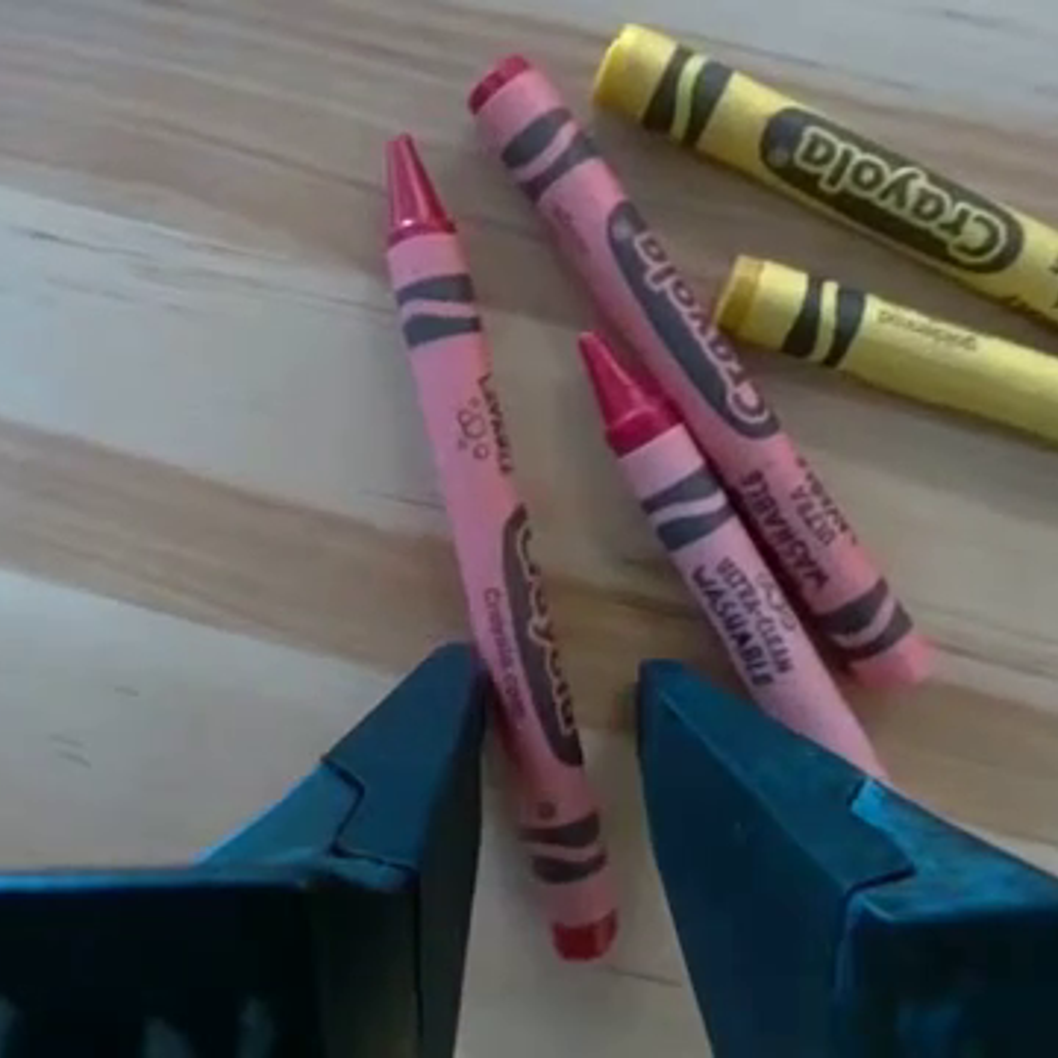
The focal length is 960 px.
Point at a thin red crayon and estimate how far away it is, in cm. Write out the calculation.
Location: (433, 295)
Edge pixels: (398, 140), (590, 955)
Size in the image = sqrt((590 - 398)^2 + (955 - 140)^2) = 837 px
Actual size ≈ 8.4 cm
Distance from the camera = focal length * actual size / size in the image = 960 * 8.4 / 837 = 9.6 cm
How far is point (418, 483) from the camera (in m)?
0.098
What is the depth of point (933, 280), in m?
0.094
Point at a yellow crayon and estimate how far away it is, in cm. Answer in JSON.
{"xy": [677, 89], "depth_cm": 8.9}
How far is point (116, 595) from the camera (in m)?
0.100
